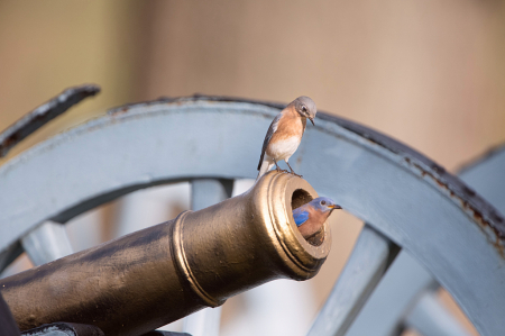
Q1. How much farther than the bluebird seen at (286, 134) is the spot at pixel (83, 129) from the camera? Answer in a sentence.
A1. The depth of the spot at pixel (83, 129) minus the depth of the bluebird seen at (286, 134) comes out to 0.446m.

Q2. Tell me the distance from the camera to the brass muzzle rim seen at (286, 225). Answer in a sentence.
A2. The camera sees the brass muzzle rim seen at (286, 225) at a depth of 1.074m.

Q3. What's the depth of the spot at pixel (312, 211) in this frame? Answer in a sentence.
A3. The distance between the lens and the spot at pixel (312, 211) is 1.094m.

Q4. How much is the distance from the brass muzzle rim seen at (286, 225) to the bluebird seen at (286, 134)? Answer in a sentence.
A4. The brass muzzle rim seen at (286, 225) and the bluebird seen at (286, 134) sit about 0.182m from each other.

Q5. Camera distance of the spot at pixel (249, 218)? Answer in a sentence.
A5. The depth at the spot at pixel (249, 218) is 1.096m.

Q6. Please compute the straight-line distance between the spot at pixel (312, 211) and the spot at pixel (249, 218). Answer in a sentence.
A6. The spot at pixel (312, 211) and the spot at pixel (249, 218) sit about 0.087m from each other.

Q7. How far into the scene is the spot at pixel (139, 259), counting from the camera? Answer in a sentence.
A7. The distance between the camera and the spot at pixel (139, 259) comes out to 1.171m.

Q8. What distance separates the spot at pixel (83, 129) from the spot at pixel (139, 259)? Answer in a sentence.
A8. The spot at pixel (83, 129) and the spot at pixel (139, 259) sit about 0.554m from each other.

